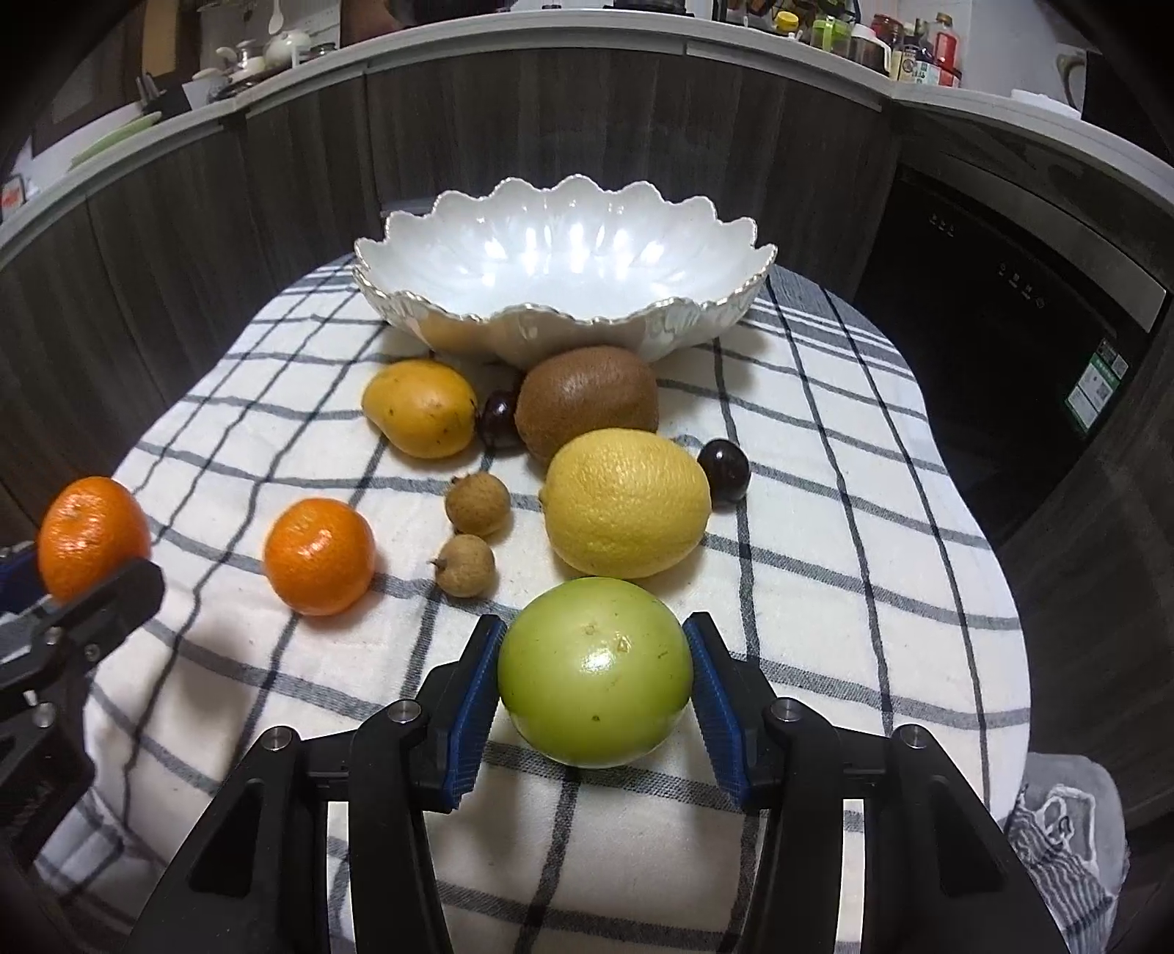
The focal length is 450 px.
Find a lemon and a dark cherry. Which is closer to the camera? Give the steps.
Lemon: pixel (625, 498), depth: about 14.1 cm
Dark cherry: pixel (723, 461), depth: about 18.8 cm
Comparison: 14.1 < 18.8
Closer to the camera: lemon
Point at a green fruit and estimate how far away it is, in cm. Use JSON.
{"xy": [596, 664], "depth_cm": 8.6}
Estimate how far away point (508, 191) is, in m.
0.33
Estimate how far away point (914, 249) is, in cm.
49.0
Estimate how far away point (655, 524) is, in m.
0.14
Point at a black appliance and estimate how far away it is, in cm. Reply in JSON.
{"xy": [947, 263], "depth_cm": 41.3}
